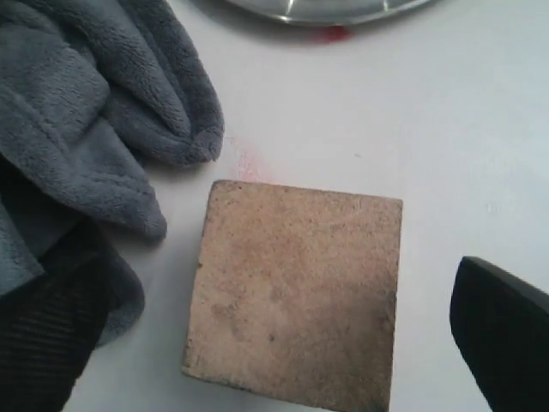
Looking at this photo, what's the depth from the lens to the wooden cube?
approximately 15.4 centimeters

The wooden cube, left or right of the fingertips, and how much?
right: 0.7 centimeters

